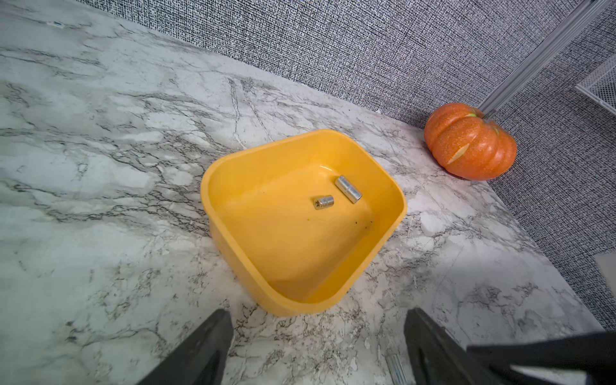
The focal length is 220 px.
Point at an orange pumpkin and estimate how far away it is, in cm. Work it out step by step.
Location: (469, 143)
Edge pixels: (431, 115), (503, 172)
Size in the image = sqrt((503 - 431)^2 + (172 - 115)^2) = 92 px
Physical size: about 20.9 cm
Distance = focal length * physical size / size in the image = 220 * 20.9 / 92 = 50.0 cm
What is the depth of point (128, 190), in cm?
20.8
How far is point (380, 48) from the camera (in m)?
0.520
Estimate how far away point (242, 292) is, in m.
0.198
